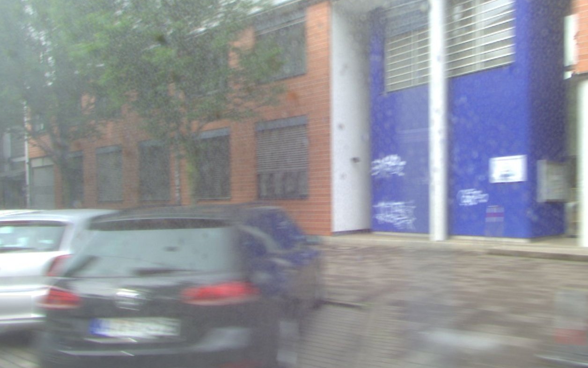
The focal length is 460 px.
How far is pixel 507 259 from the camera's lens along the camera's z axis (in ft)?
29.9

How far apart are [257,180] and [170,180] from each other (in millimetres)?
5142

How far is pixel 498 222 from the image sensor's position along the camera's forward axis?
10093 millimetres

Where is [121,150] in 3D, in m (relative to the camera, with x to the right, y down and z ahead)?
(-7.82, -1.42, 22.15)

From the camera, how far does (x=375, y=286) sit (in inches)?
287

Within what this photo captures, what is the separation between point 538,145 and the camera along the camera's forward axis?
10.8m

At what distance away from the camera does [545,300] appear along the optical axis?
5.79 m

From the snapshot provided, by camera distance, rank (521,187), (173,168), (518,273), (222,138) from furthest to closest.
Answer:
(173,168) → (222,138) → (521,187) → (518,273)

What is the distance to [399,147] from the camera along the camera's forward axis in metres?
13.6

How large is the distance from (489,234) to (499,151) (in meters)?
2.01

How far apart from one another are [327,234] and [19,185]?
82.1 feet

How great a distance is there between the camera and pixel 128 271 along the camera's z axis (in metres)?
3.08

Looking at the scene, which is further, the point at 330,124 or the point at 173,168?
the point at 173,168

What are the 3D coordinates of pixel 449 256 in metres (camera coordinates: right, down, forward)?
(3.50, 1.57, 9.98)

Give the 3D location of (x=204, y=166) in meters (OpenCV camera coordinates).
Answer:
(-3.38, -0.62, 18.16)

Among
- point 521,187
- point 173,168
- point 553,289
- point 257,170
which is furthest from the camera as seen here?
point 173,168

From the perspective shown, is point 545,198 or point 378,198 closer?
point 545,198

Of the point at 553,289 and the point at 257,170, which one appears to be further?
the point at 257,170

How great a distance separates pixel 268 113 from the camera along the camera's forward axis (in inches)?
620

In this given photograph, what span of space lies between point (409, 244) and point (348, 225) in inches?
114

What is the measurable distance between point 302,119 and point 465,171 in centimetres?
541

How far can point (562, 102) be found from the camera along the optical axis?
11.8m

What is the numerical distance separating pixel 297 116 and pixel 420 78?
13.2 m
